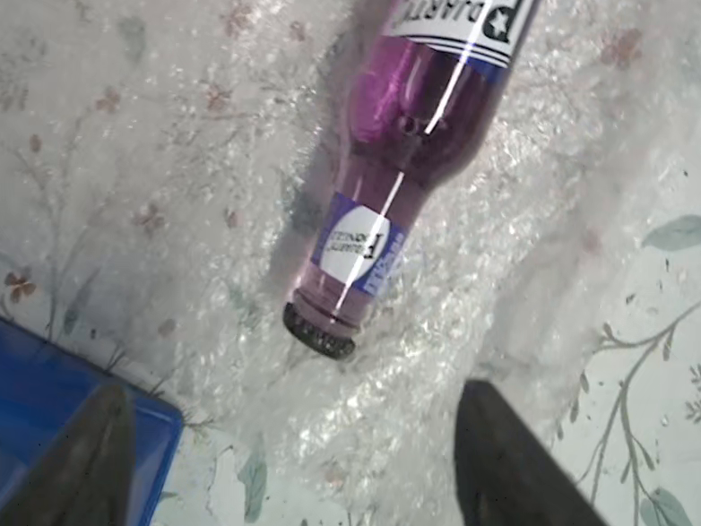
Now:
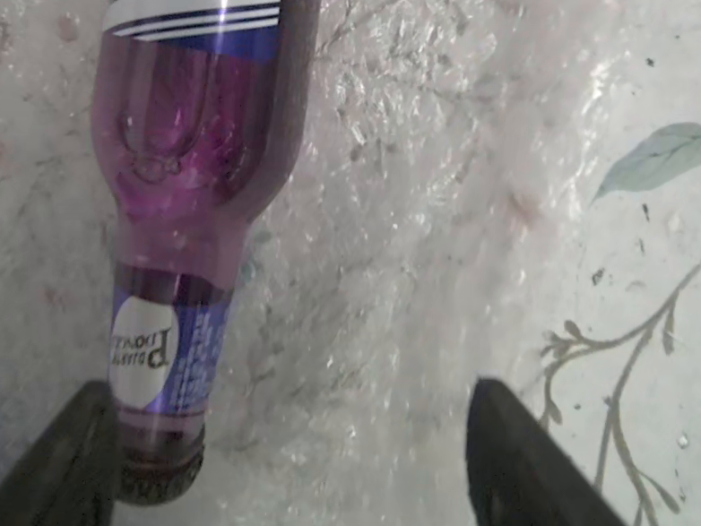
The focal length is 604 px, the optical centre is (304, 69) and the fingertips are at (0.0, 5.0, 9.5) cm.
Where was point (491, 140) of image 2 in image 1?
[580, 192]
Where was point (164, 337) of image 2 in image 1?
[377, 239]
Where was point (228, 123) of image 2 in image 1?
[464, 113]
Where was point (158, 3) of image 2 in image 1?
[449, 30]
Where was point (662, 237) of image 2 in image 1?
[674, 283]
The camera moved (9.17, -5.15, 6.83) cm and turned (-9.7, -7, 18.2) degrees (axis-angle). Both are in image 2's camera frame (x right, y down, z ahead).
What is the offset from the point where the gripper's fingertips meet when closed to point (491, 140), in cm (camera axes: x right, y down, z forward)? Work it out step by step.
Same point in image 1: (580, 192)
Lens distortion: small
Without the rotation = (580, 192) rotated by (9.7, 7, -18.2) degrees = (682, -15)
Parallax in x = 682 - 491 = 191 px
Pixels from centre = 682 - 304 = 378 px
Depth = (focal length * move right - pixels from centre * move ahead) / parallax = (604 * 9.17 - 378 * 6.83) / 191 = (5538.68 - 2581.74) / 191 = 2956.94 / 191 = 15.5 cm
Right of the camera = (x - centre x) * depth / focal length = (491 - 304) * 15.5 / 604 = 4.8 cm
Down from the camera = (y - centre y) * depth / focal length = (140 - 69) * 15.5 / 604 = 1.8 cm
Offset = (right, down, depth) - fingertips = (4.8, 1.8, 15.5) - (0.0, 5.0, 9.5) = (4.8, -3.2, 6.0) cm
Between the fingers? no
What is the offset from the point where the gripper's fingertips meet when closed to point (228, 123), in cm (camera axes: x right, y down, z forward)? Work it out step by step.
Same point in image 1: (464, 113)
Lens distortion: small
Without the rotation = (464, 113) rotated by (9.7, 7, -18.2) degrees = (536, -55)
Parallax in x = 536 - 228 = 308 px
Pixels from centre = 536 - 304 = 232 px
Depth = (focal length * move right - pixels from centre * move ahead) / parallax = (604 * 9.17 - 232 * 6.83) / 308 = (5538.68 - 1584.56) / 308 = 3954.12 / 308 = 12.8 cm
Right of the camera = (x - centre x) * depth / focal length = (228 - 304) * 12.8 / 604 = -1.6 cm
Down from the camera = (y - centre y) * depth / focal length = (123 - 69) * 12.8 / 604 = 1.1 cm
Offset = (right, down, depth) - fingertips = (-1.6, 1.1, 12.8) - (0.0, 5.0, 9.5) = (-1.6, -3.9, 3.3) cm
Between the fingers? no
